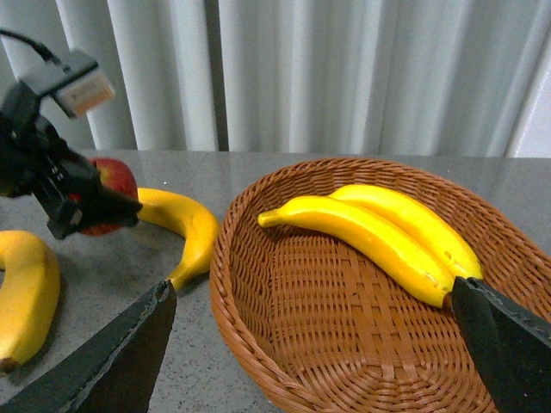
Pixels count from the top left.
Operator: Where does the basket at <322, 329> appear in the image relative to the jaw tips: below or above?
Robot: below
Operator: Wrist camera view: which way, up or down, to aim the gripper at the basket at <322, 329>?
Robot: down
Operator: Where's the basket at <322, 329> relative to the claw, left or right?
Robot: right
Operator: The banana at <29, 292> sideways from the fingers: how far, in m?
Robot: left by 0.207
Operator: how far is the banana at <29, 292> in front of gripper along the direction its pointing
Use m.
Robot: 0.128
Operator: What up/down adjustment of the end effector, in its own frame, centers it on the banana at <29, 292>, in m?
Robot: down by 0.124
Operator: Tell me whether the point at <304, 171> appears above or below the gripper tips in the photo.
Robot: above
